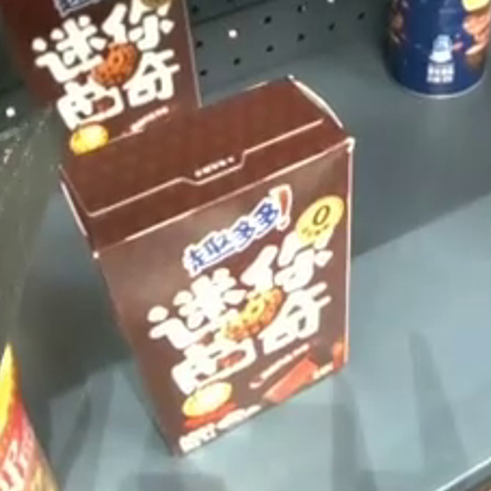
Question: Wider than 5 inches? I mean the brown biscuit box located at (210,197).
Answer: no

